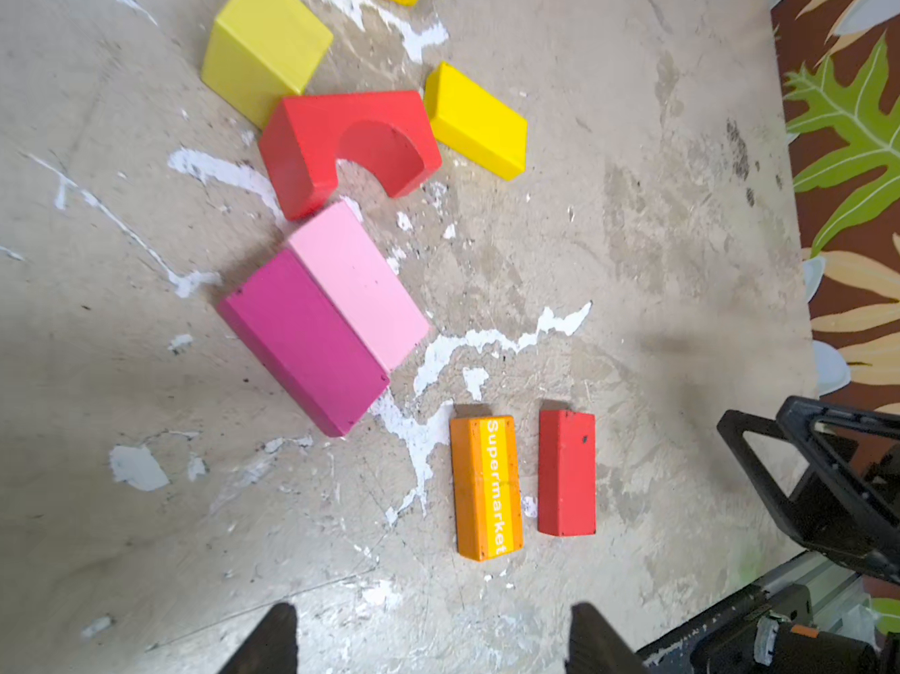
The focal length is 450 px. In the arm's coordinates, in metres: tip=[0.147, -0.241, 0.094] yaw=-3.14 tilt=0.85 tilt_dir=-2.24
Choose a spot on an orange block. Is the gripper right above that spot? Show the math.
Orange block: at (483, 439)
Where the gripper would land: (287, 560)
Gap right in the image ≈ 0.080 m
Gap up in the image ≈ 0.041 m
Image right, in the arm's axes = (cos(yaw), sin(yaw)) = (cos(-3.14), sin(-3.14)) = (-1.000, -0.002)
Image up, in the arm's axes = (-sin(yaw), cos(yaw)) = (0.002, -1.000)
Move = gap right * image right + gap up * image up = 0.080 * (-1.000, -0.002) + 0.041 * (0.002, -1.000) = (-0.080, -0.041) m
Target = tip + move = (0.147, -0.241) + (-0.080, -0.041) = (0.067, -0.282) m
Distance to move = sqrt((-0.080)^2 + (-0.041)^2) = 0.090 m
Lined up (within 0.02 m)? 0.090 >= 0.02, so no
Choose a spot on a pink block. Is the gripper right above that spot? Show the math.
Pink block: at (280, 313)
Where the gripper would land: (287, 560)
Gap right in the image ≈ -0.012 m
Gap up in the image ≈ 0.080 m
Image right, in the arm's axes = (cos(yaw), sin(yaw)) = (cos(-3.14), sin(-3.14)) = (-1.000, -0.002)
Image up, in the arm's axes = (-sin(yaw), cos(yaw)) = (0.002, -1.000)
Move = gap right * image right + gap up * image up = -0.012 * (-1.000, -0.002) + 0.080 * (0.002, -1.000) = (0.012, -0.080) m
Target = tip + move = (0.147, -0.241) + (0.012, -0.080) = (0.159, -0.321) m
Distance to move = sqrt(0.012^2 + (-0.080)^2) = 0.081 m
Lined up (within 0.02 m)? 0.081 >= 0.02, so no
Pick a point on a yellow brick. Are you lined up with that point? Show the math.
Yellow brick: at (271, 40)
Where the gripper would land: (287, 560)
Gap right in the image ≈ -0.024 m
Gap up in the image ≈ 0.160 m
Image right, in the arm's axes = (cos(yaw), sin(yaw)) = (cos(-3.14), sin(-3.14)) = (-1.000, -0.002)
Image up, in the arm's axes = (-sin(yaw), cos(yaw)) = (0.002, -1.000)
Move = gap right * image right + gap up * image up = -0.024 * (-1.000, -0.002) + 0.160 * (0.002, -1.000) = (0.024, -0.160) m
Target = tip + move = (0.147, -0.241) + (0.024, -0.160) = (0.171, -0.401) m
Distance to move = sqrt(0.024^2 + (-0.160)^2) = 0.162 m
Lined up (within 0.02 m)? 0.162 >= 0.02, so no
